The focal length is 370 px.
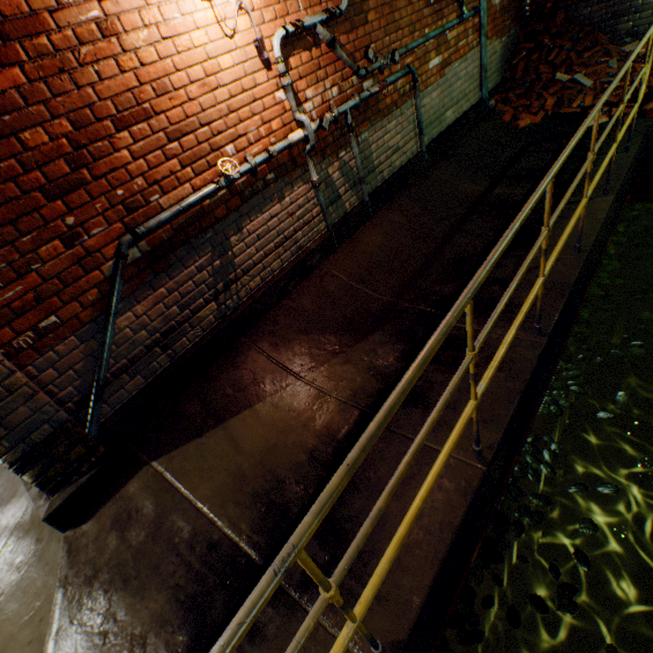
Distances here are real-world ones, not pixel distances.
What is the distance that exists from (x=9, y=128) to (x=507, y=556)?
6469mm

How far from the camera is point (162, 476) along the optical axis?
265 centimetres

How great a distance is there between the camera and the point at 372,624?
1891 millimetres

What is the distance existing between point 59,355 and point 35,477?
0.79m

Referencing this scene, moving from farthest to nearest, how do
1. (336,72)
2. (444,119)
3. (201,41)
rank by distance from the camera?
1. (444,119)
2. (336,72)
3. (201,41)

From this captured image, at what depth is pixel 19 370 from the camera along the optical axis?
7.18 ft

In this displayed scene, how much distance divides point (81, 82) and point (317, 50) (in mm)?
2269

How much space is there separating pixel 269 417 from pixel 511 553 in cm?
433

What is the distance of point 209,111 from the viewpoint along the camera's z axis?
2.91m

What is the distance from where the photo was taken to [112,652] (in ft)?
6.48

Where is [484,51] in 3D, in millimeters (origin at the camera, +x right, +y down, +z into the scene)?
(2502, -4364, 6163)

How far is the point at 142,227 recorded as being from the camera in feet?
8.52

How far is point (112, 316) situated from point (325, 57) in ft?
10.4

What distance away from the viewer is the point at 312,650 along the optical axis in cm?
187

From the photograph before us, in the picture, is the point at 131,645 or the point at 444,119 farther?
the point at 444,119

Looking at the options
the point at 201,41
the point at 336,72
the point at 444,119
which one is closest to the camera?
the point at 201,41

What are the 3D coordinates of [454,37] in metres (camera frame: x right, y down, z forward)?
(1.82, -4.12, 5.53)

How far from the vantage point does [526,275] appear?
3.73 meters

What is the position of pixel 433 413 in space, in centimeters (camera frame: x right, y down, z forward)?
(48, 40, 168)

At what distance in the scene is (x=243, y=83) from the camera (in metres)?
3.09

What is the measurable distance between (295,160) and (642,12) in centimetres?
714

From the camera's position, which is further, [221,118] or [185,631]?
[221,118]

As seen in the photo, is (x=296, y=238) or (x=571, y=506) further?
(x=571, y=506)
